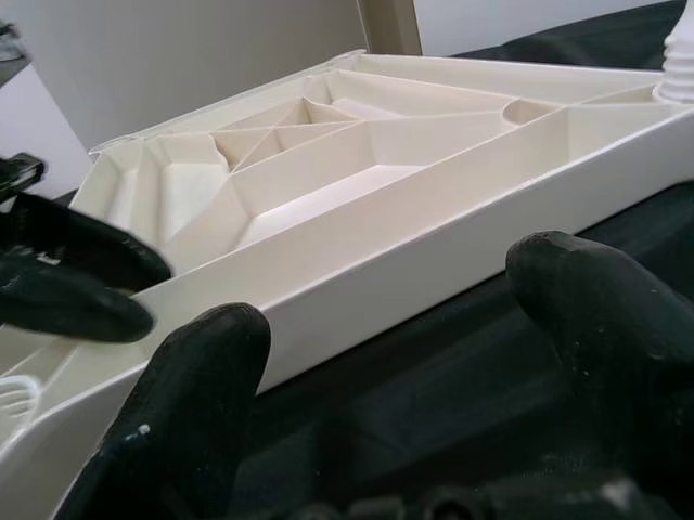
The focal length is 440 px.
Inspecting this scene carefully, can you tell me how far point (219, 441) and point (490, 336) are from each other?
10.6cm

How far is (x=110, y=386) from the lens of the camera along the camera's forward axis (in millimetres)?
114

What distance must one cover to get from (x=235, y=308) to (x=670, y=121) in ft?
0.532

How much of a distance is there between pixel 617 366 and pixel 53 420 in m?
0.126

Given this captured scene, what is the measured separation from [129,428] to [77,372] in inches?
3.89

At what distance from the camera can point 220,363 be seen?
0.076m

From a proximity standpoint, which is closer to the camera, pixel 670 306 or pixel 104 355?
pixel 670 306

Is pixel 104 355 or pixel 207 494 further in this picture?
pixel 104 355

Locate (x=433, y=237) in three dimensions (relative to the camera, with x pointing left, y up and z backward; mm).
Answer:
(-28, 6, -145)

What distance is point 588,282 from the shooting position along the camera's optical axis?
0.241ft

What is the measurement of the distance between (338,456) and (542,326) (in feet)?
0.249

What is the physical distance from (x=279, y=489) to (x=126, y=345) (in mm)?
72

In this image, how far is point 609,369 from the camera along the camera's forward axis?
0.217 ft

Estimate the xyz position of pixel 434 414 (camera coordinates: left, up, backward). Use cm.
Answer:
(-2.7, -4.9, -13.6)

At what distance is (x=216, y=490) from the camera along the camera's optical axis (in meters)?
0.070

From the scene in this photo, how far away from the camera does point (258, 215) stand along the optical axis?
0.270 meters

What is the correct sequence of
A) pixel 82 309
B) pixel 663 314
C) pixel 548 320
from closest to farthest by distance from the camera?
pixel 663 314, pixel 548 320, pixel 82 309

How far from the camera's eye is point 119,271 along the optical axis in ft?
0.636

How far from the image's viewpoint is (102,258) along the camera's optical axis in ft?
0.629

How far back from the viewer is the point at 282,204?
27.4 cm

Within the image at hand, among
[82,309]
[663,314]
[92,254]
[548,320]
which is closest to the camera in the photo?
[663,314]

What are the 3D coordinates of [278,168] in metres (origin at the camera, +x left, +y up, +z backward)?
(0.042, 0.053, -0.268)

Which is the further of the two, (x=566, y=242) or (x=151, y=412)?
(x=566, y=242)
